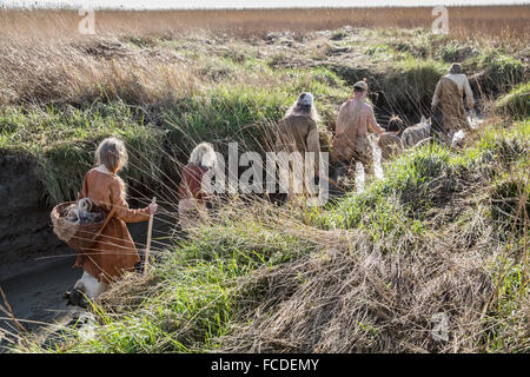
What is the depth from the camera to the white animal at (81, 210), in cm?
359.5
